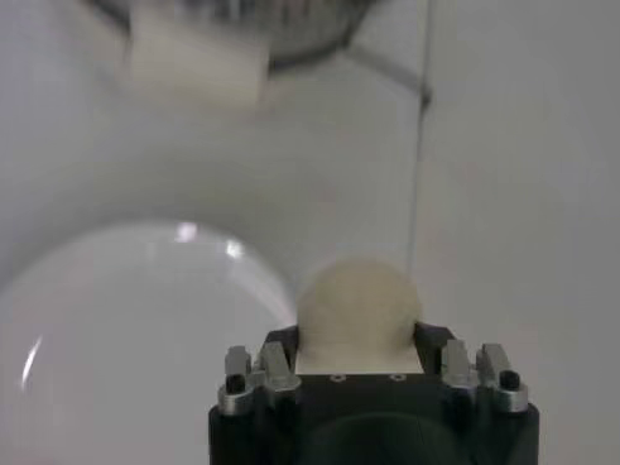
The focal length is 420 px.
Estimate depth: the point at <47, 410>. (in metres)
0.396 metres
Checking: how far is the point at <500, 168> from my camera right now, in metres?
0.642 metres
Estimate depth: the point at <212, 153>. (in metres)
0.479 metres
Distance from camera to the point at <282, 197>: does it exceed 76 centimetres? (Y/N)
N
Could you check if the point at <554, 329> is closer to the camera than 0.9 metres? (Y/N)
Y
